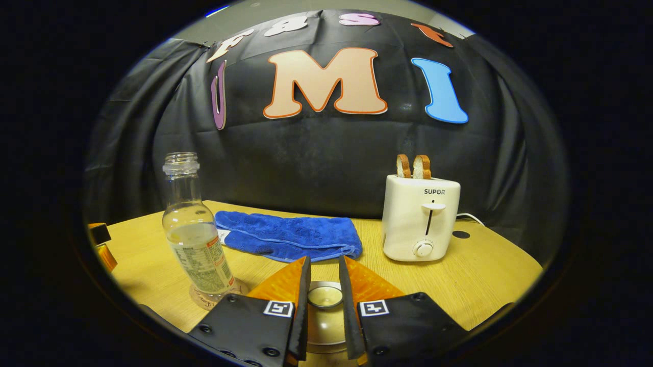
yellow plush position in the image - Not in this picture.
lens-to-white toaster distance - 23.3 centimetres.
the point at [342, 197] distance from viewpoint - 51.4 centimetres.
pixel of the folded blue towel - [291, 236]
